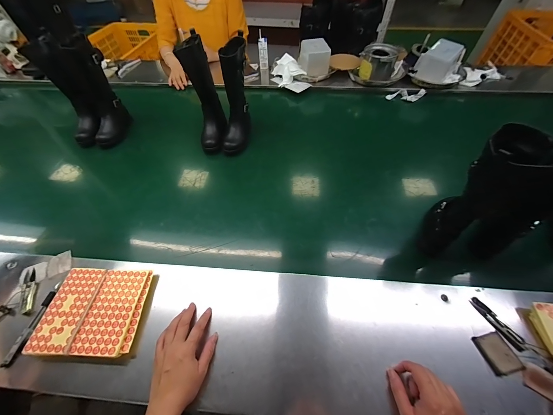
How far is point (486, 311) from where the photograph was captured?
0.470 m

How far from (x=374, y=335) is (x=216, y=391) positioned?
301mm

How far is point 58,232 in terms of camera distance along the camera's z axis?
72.21 inches

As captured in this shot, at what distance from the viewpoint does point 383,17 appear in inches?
73.85

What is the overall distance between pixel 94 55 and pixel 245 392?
1007mm

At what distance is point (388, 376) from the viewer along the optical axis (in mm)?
402

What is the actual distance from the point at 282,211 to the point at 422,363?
0.435 m

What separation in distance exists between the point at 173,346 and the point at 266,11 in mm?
2643

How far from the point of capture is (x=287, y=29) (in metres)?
2.058

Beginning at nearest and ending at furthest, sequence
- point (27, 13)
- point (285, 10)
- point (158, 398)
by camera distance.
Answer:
point (158, 398), point (27, 13), point (285, 10)

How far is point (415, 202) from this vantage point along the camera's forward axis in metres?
0.682

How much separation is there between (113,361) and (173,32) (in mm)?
1369

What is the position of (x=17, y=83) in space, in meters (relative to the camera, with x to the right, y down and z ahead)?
(-1.280, -0.615, 1.151)

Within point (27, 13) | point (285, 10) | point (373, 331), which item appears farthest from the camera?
point (285, 10)

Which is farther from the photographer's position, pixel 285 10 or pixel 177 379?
pixel 285 10

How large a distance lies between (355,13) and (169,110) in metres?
0.991

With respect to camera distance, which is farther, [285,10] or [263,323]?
[285,10]

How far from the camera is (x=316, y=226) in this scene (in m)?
0.626

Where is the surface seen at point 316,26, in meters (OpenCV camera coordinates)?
(0.205, -0.932, 1.199)

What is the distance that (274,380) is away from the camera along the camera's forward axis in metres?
0.404

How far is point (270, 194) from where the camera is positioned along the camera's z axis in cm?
69.5

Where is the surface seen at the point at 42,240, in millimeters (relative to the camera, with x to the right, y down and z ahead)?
(-1771, 253, 1764)
